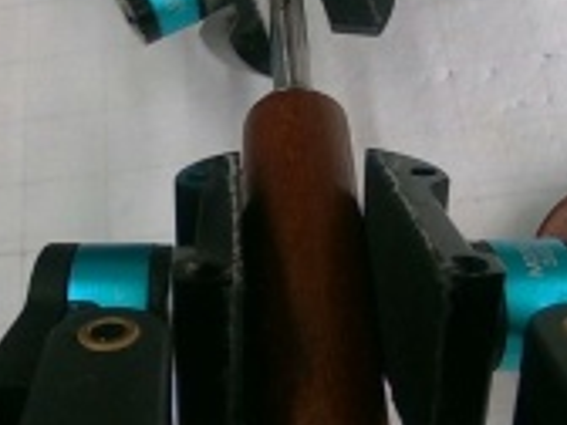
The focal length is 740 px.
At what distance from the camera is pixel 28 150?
0.202 m

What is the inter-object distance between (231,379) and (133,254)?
0.018 metres

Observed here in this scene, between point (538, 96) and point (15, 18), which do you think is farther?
point (15, 18)

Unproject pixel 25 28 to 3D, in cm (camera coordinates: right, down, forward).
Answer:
(-7.8, -5.6, 21.5)

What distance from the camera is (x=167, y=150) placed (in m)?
0.198

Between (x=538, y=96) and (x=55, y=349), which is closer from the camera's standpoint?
(x=55, y=349)

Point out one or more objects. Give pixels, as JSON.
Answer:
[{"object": "dark wooden handle", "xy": [298, 170]}]

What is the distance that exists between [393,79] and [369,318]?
0.120 meters

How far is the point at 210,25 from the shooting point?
148 millimetres

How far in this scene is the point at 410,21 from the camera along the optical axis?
205 mm

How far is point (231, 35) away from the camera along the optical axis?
0.480 ft

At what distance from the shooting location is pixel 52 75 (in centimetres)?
20.9

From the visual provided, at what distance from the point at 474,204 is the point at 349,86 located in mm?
46

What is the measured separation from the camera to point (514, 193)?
18.7 cm

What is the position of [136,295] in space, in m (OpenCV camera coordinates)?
(-0.016, 0.009, 0.078)

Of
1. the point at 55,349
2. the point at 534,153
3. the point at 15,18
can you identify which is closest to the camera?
the point at 55,349

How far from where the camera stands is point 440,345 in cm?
7.5

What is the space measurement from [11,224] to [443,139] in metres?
0.117
